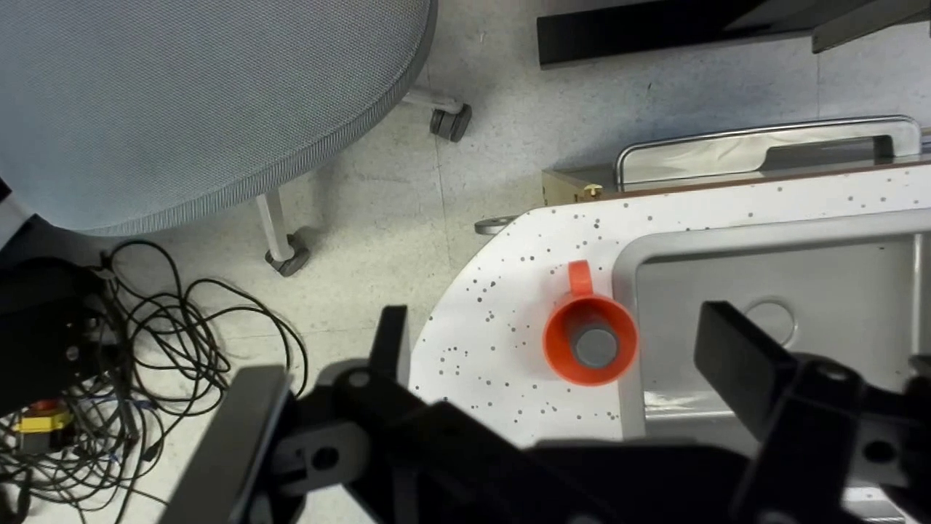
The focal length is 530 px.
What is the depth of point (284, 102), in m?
0.447
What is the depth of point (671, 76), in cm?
83.8
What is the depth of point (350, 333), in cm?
97.3
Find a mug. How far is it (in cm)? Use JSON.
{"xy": [558, 349], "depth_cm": 32.4}
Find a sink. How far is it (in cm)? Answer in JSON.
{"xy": [687, 314], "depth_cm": 41.5}
